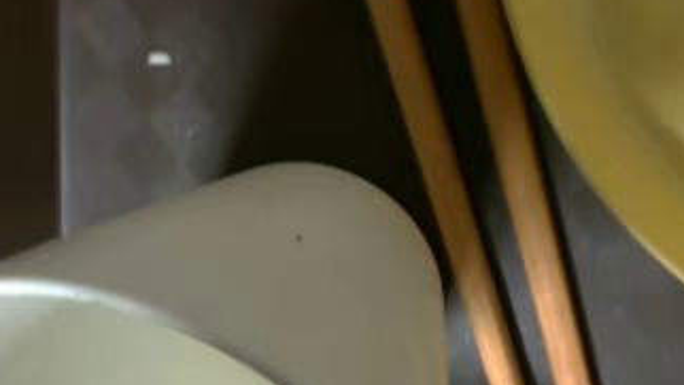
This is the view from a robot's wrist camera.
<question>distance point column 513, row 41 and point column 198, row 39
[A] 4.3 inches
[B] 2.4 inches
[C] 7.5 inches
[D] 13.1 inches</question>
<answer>B</answer>
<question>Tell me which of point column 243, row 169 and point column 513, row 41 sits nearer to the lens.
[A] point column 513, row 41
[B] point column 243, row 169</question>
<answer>A</answer>
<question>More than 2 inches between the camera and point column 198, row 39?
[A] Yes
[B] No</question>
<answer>A</answer>
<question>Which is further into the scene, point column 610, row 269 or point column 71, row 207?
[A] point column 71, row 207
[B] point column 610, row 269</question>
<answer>A</answer>
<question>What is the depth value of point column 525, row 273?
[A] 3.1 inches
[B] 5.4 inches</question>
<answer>B</answer>
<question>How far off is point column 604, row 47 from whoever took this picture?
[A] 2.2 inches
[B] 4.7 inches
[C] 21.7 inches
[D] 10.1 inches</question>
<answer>B</answer>
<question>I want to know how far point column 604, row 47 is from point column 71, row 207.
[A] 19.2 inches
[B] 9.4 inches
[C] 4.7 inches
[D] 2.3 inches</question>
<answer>C</answer>
